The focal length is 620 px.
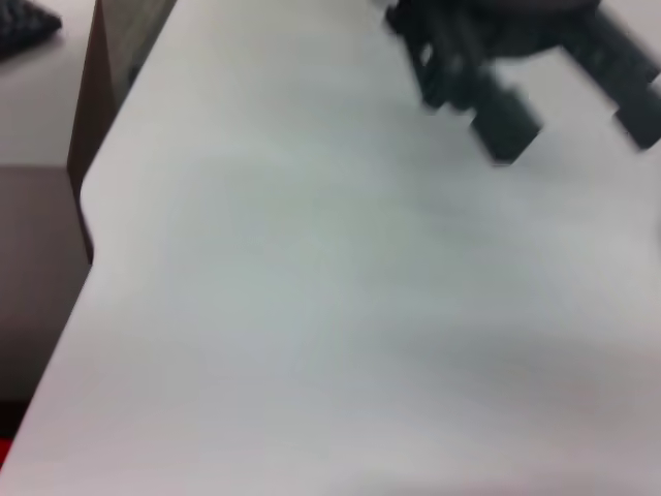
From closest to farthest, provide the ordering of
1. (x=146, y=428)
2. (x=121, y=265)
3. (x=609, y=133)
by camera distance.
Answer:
(x=146, y=428) → (x=121, y=265) → (x=609, y=133)

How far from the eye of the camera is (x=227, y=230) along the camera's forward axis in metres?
0.35

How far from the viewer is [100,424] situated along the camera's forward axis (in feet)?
0.89

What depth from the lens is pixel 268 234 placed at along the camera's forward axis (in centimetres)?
35.4

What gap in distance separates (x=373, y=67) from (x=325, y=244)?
7.10 inches

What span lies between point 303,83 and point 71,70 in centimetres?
48.7

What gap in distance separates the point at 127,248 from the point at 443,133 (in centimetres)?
22.3

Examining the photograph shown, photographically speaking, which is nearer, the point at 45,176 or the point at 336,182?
the point at 336,182

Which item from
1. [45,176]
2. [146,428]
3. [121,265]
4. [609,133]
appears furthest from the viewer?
[45,176]

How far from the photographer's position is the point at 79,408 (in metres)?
0.28

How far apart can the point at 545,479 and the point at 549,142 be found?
24.5 centimetres

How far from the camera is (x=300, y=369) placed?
302mm

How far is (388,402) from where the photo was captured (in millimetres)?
297

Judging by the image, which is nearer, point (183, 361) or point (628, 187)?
point (183, 361)

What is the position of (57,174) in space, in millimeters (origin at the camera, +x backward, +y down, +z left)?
(-712, -86, 314)

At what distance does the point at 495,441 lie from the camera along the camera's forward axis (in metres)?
0.29

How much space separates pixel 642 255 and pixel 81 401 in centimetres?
32.0

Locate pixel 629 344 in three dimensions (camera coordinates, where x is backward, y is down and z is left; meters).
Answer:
(-0.335, 0.050, -0.155)

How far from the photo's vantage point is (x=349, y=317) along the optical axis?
325 millimetres

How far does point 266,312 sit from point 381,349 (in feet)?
0.20

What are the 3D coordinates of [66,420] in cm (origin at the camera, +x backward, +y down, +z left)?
(-27.1, 7.3, 11.6)

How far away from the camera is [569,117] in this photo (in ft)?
1.51
